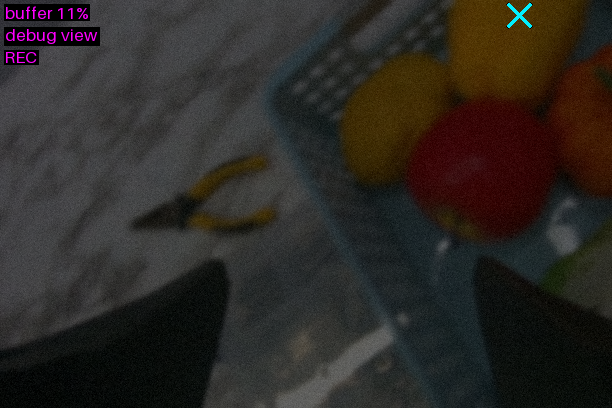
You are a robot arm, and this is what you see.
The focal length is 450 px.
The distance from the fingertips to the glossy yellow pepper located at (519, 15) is 6.5 inches.
